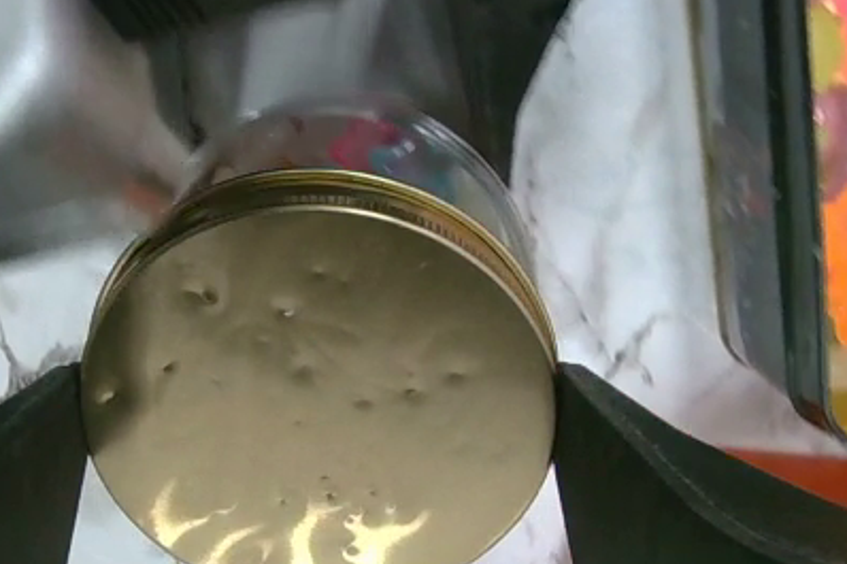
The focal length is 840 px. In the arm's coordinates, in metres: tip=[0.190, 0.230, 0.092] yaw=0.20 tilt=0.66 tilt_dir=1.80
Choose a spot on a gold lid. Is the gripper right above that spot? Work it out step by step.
Gold lid: pixel (320, 358)
Going straight down, the gripper lands at: (322, 387)
Offset right in the picture ~ 0.000 m
Offset up in the picture ~ 0.008 m
Picture right, in the arm's axes = (cos(yaw), sin(yaw)) = (cos(0.20), sin(0.20)) = (0.980, 0.199)
Picture up, in the arm's axes = (-sin(yaw), cos(yaw)) = (-0.199, 0.980)
Move = offset right * picture right + offset up * picture up = 0.000 * (0.980, 0.199) + 0.008 * (-0.199, 0.980) = (-0.002, 0.008) m
New position = tip + move = (0.190, 0.230) + (-0.002, 0.008) = (0.188, 0.238) m
Length of the move = sqrt((-0.002)**2 + 0.008**2) = 0.008 m
Lined up (within 0.02 m)? 0.008 < 0.02, so yes
